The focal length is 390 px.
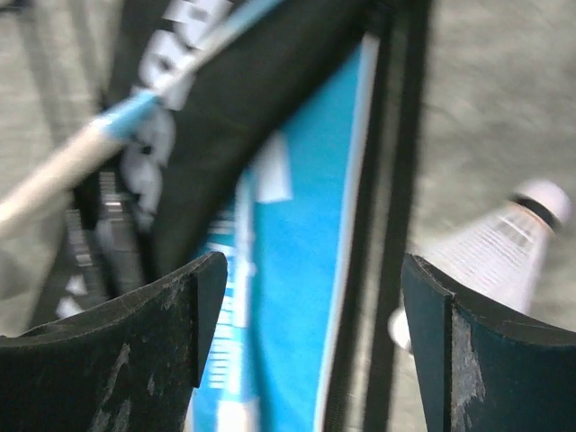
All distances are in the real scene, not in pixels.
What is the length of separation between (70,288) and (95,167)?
116 mm

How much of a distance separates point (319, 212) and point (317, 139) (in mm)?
49

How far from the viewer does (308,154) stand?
0.260 m

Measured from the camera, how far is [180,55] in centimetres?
28.7

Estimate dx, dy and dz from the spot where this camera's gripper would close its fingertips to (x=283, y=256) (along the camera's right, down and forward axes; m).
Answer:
(-0.013, 0.009, 0.119)

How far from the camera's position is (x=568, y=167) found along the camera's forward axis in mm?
203

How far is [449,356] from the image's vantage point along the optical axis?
0.288 ft

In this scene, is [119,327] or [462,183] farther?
[462,183]

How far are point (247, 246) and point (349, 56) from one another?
5.68 inches

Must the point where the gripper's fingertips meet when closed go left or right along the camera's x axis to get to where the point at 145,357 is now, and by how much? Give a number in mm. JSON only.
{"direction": "left", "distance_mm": 41}

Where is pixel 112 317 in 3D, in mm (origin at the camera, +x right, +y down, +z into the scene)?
(-37, 22, 88)

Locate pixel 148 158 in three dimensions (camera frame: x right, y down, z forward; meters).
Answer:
(-0.110, -0.046, 0.322)

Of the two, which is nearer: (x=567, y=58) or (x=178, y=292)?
(x=178, y=292)

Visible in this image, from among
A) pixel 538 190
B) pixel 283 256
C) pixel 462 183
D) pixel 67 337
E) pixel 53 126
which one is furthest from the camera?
pixel 53 126

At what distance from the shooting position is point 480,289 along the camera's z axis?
178mm

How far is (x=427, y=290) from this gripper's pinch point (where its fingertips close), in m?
0.053

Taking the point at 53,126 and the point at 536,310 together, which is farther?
the point at 53,126

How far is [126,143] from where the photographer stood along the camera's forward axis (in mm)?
330

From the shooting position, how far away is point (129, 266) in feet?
1.033

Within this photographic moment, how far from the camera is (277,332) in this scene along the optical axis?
0.268 meters

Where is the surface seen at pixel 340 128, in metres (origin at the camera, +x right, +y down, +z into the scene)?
(0.035, -0.057, 0.251)

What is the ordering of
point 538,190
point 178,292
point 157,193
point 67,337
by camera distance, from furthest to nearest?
1. point 157,193
2. point 538,190
3. point 178,292
4. point 67,337

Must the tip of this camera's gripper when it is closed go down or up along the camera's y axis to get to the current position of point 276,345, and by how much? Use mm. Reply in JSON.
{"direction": "down", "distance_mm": 70}

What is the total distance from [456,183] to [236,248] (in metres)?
0.156

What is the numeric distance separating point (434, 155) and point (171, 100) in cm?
19.1

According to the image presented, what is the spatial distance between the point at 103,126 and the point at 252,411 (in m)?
0.229

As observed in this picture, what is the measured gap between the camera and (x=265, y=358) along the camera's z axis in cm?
26.9
